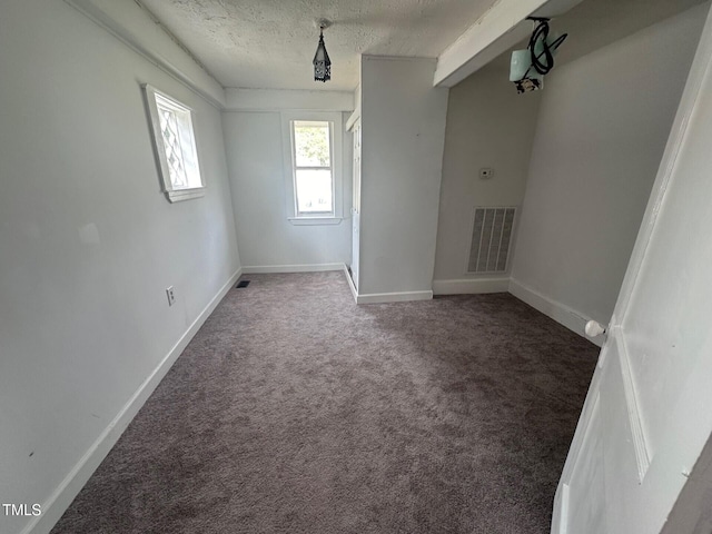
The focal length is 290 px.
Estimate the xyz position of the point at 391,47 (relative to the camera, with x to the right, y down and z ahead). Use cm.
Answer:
(28, -178, 231)

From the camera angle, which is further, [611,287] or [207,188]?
[207,188]

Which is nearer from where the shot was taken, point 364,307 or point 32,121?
point 32,121

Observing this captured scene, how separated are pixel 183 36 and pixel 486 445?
3.37 m

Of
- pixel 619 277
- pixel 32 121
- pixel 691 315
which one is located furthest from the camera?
pixel 619 277

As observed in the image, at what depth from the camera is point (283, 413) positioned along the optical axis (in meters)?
1.69

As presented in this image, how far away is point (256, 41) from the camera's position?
2.21 meters

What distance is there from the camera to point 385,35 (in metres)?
2.11

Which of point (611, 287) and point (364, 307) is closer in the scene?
point (611, 287)

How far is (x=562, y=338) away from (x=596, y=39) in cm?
230

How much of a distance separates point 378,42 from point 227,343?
2707 mm

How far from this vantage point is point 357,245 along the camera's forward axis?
120 inches

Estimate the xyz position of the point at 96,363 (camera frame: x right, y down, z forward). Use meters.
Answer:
(-1.29, 0.48, 1.41)

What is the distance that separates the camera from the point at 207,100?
3.06 m

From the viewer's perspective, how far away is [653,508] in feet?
1.41

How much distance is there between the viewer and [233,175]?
369 centimetres

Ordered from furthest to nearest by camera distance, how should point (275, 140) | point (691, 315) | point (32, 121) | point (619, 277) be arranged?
point (275, 140)
point (619, 277)
point (32, 121)
point (691, 315)

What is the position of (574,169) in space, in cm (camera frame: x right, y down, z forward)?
(191, -85, 249)

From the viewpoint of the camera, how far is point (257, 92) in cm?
344

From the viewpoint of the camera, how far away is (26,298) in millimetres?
1084

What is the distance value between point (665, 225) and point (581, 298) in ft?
7.32

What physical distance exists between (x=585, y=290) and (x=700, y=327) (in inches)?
97.2

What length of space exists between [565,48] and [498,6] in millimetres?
1055
